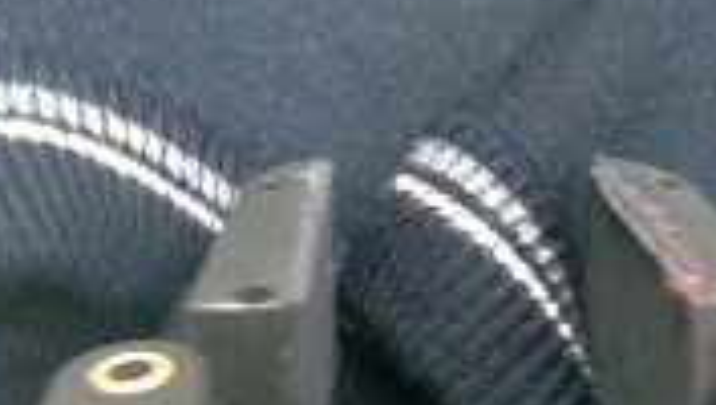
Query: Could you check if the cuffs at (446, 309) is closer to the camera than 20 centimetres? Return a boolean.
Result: true
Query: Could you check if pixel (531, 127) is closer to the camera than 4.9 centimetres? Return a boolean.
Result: false
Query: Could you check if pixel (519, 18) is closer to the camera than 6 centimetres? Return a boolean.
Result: false
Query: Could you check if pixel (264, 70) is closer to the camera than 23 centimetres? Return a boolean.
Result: true
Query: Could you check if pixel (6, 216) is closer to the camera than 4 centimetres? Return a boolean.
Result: false
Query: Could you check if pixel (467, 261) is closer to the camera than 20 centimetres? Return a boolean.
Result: true
